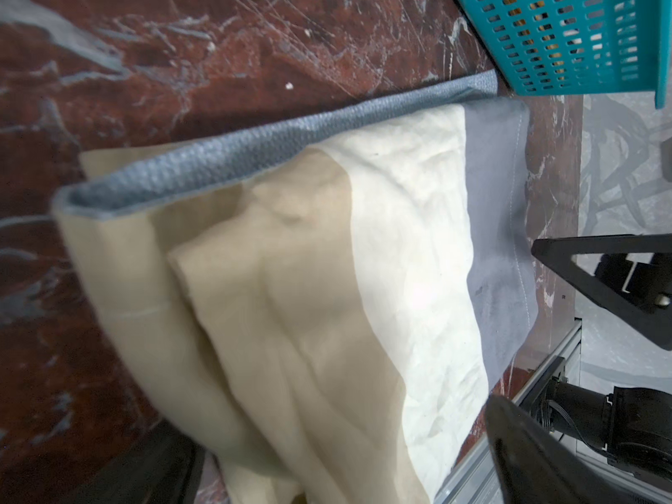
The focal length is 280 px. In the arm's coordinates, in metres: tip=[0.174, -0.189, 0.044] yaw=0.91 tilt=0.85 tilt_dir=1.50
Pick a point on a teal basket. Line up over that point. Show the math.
Teal basket: at (562, 46)
Going straight down, the gripper lands at: (287, 374)
Error right in the image ≈ 0.196 m
Error up in the image ≈ 0.184 m
Image right, in the arm's axes = (cos(yaw), sin(yaw)) = (cos(0.91), sin(0.91)) = (0.614, 0.790)
Image up, in the arm's axes = (-sin(yaw), cos(yaw)) = (-0.790, 0.614)
Move = error right × image right + error up × image up = 0.196 × (0.614, 0.790) + 0.184 × (-0.790, 0.614) = (-0.025, 0.268) m
New position = tip + move = (0.174, -0.189) + (-0.025, 0.268) = (0.149, 0.079) m
Length of the move = √((-0.025)² + 0.268²) = 0.269 m
Lined up before moving (within 0.02 m)? 0.269 ≥ 0.02, so no
